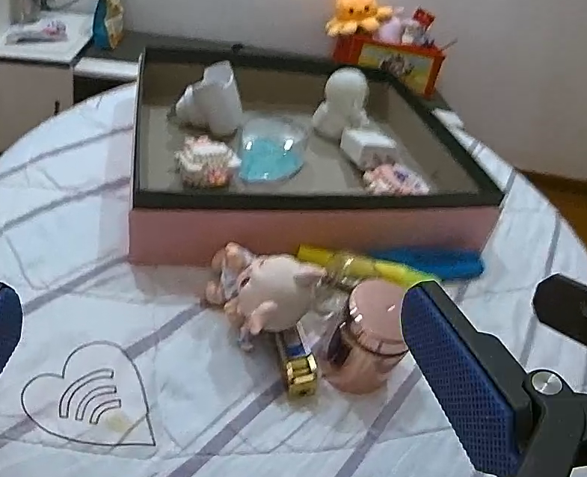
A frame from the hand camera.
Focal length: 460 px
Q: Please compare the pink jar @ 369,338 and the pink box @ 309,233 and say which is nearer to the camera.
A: The pink jar.
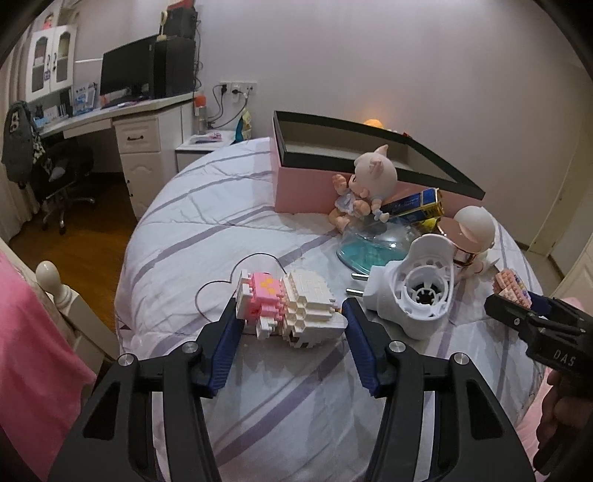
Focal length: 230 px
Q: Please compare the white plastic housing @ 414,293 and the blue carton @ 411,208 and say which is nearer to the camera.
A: The white plastic housing.
